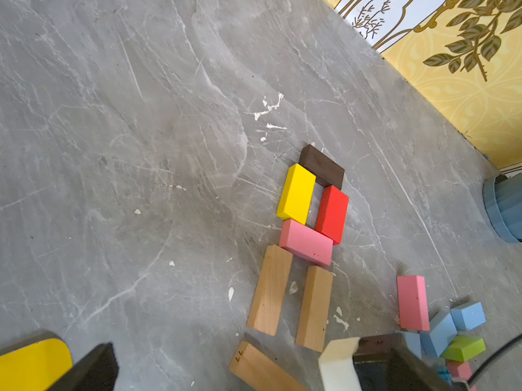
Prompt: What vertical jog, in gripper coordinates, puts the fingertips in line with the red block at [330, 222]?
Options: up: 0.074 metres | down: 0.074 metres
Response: down: 0.074 metres

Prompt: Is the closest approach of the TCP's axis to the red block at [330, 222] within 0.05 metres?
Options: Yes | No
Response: No

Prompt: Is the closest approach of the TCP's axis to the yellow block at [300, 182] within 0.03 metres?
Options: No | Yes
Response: No

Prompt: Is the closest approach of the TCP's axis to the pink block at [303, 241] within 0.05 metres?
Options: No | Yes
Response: No

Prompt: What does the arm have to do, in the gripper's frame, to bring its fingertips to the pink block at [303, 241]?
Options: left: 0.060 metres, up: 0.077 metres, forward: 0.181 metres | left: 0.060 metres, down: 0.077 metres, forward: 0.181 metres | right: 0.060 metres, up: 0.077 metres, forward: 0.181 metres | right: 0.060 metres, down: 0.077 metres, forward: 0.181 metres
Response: right: 0.060 metres, down: 0.077 metres, forward: 0.181 metres

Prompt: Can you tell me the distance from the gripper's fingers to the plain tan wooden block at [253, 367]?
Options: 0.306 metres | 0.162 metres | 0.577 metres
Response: 0.162 metres

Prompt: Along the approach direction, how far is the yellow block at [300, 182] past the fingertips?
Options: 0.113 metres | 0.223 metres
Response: 0.223 metres

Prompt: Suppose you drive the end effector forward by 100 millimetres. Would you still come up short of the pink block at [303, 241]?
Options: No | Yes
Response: Yes

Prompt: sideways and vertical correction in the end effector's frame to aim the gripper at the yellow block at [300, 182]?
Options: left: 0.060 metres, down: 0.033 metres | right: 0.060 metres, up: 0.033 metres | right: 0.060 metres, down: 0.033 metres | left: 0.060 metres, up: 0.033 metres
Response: right: 0.060 metres, down: 0.033 metres

